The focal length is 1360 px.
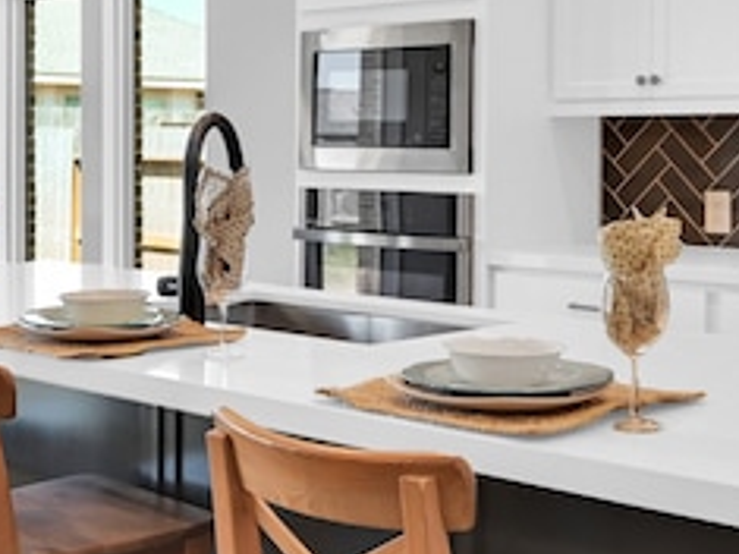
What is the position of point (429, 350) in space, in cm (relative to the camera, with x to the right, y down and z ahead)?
(10, 12, 220)

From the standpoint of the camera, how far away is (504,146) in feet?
13.8

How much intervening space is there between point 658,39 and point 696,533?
2641mm

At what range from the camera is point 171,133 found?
642 centimetres

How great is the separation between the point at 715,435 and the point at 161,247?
16.9ft

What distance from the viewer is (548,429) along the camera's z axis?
1581 millimetres

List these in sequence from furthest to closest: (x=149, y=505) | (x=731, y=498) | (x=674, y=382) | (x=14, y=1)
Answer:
1. (x=14, y=1)
2. (x=149, y=505)
3. (x=674, y=382)
4. (x=731, y=498)

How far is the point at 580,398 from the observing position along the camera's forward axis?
168cm

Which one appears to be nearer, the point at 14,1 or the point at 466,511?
the point at 466,511

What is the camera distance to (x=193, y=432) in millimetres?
2380

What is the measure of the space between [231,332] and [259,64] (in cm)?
347

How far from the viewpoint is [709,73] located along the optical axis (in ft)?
13.1

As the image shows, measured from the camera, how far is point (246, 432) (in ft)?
4.95

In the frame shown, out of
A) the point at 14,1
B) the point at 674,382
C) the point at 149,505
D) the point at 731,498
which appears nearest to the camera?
the point at 731,498

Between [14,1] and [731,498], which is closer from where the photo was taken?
[731,498]

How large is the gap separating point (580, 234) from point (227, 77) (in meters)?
1.93

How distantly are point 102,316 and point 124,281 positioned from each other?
3.27 ft

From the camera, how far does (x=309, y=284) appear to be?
15.3 feet

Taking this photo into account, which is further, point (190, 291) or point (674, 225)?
point (190, 291)

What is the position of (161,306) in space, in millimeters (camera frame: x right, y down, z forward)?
(-384, 54, 2533)

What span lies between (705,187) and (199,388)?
2.90m

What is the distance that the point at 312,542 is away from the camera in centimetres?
217

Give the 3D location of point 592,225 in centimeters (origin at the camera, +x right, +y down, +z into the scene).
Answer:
(76, -18, 466)
